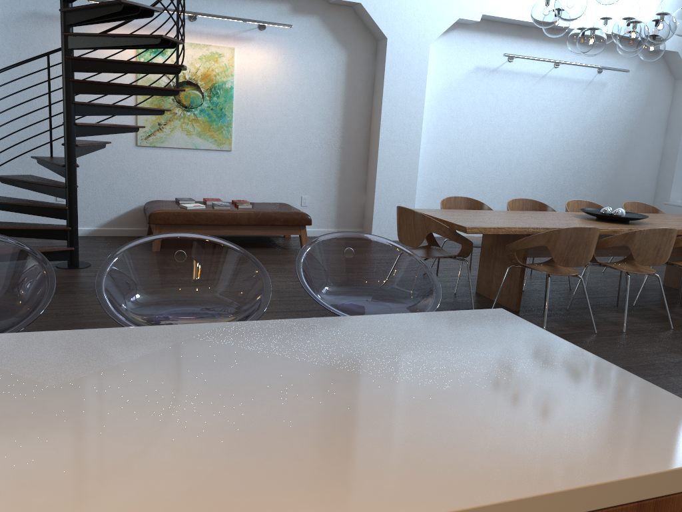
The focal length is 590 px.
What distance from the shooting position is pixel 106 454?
0.95m

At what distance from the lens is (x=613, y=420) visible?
1.20 metres

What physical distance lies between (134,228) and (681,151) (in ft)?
27.3

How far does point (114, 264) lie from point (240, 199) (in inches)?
221

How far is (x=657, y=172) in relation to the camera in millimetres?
9709

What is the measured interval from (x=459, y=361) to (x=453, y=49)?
7.28m

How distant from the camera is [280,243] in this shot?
723cm

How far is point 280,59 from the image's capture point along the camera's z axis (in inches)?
283

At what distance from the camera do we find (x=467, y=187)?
8509 mm

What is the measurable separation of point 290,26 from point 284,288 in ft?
11.1

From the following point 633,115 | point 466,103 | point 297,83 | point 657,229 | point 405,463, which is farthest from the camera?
point 633,115

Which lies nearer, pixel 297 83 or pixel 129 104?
pixel 129 104

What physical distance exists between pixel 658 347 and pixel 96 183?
5874 mm

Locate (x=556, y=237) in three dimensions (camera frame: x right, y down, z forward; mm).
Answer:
(1570, -138, 4303)

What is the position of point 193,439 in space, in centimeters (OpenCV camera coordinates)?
(-25, 32, 102)

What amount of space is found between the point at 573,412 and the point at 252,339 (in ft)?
2.53

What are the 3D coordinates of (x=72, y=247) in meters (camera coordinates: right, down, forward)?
(-2.46, -0.08, 5.41)

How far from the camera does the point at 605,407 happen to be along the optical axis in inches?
49.6

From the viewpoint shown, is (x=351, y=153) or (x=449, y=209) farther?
(x=351, y=153)

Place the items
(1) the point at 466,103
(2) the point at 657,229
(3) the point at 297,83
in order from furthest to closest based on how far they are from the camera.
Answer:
(1) the point at 466,103
(3) the point at 297,83
(2) the point at 657,229

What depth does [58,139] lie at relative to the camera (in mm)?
6538

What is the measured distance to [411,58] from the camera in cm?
746

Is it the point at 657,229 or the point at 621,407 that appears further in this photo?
the point at 657,229
